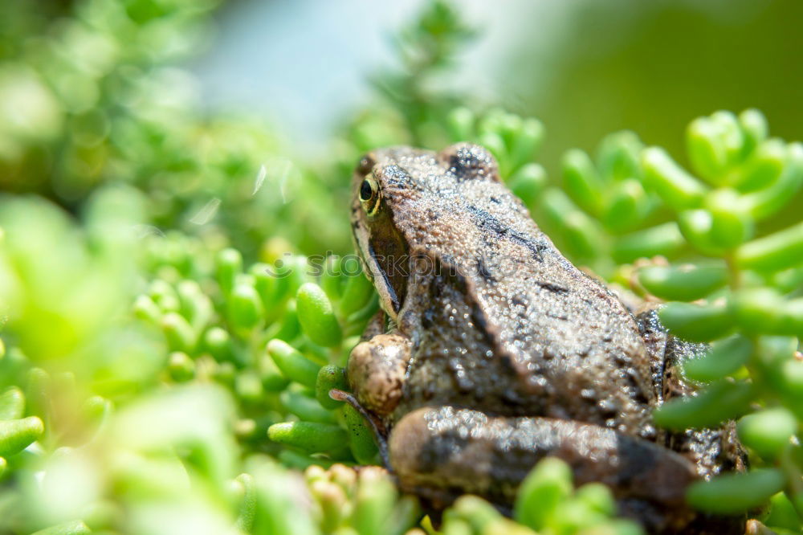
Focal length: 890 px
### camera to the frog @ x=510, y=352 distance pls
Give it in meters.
It's about 0.088 meters away.

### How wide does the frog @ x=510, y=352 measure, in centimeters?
Maybe 2.8 centimeters.

